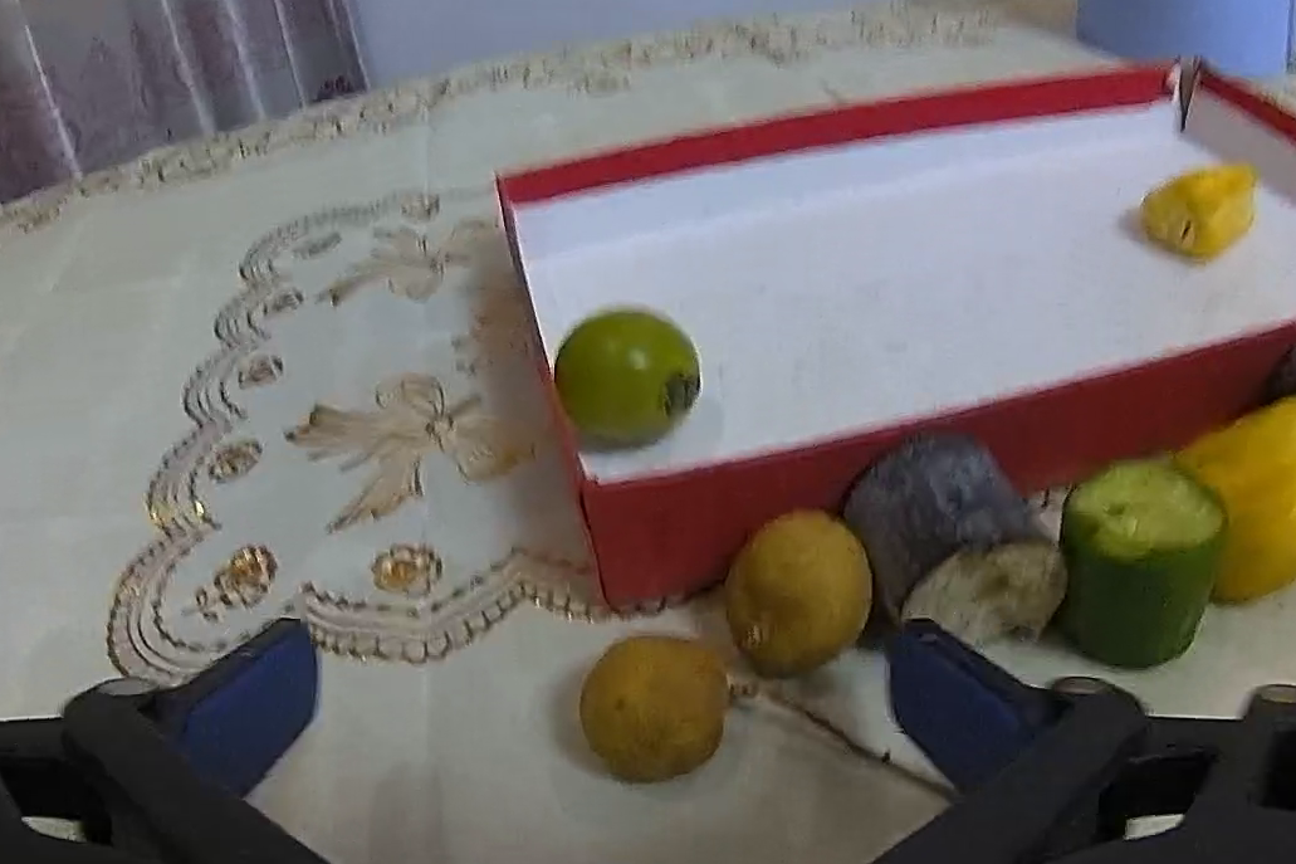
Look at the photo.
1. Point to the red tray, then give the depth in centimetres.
1013,424, 19cm
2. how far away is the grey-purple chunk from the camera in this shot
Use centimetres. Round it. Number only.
16
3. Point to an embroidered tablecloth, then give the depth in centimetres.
47,448, 29cm
